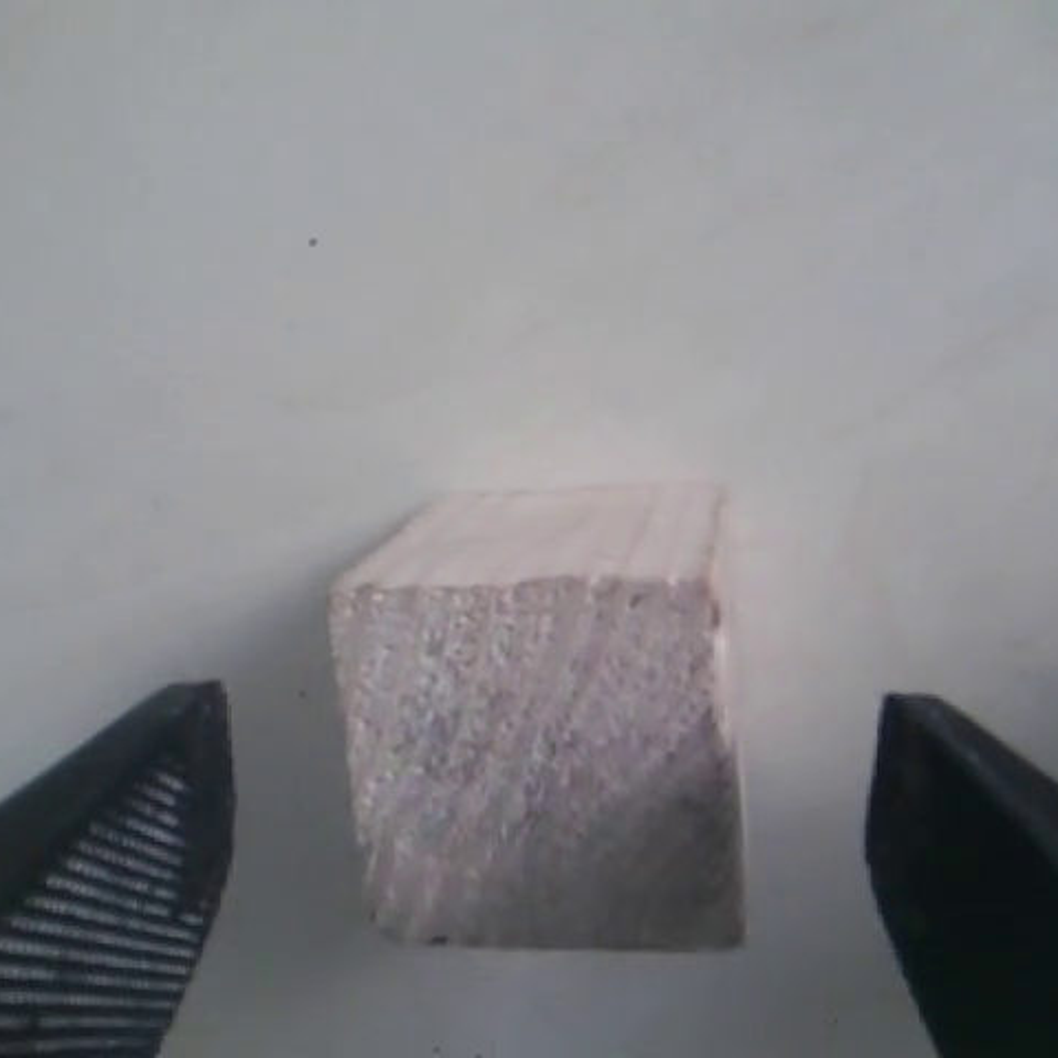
The estimated width of the smallest bare wood cube is 4.8 cm.
The depth of the smallest bare wood cube is 13.2 cm.
